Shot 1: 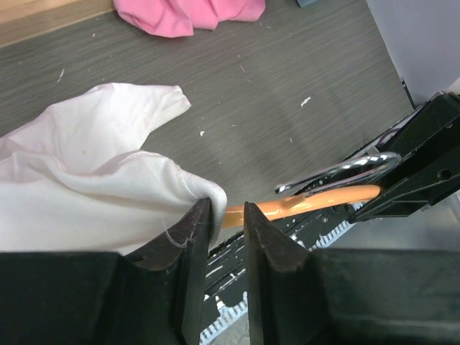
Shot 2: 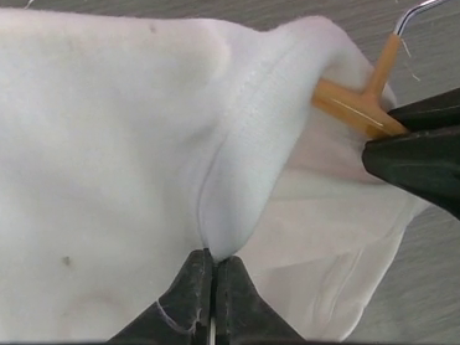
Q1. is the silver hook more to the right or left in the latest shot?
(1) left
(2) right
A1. (2) right

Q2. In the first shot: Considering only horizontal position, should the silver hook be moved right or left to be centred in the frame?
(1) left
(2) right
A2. (1) left

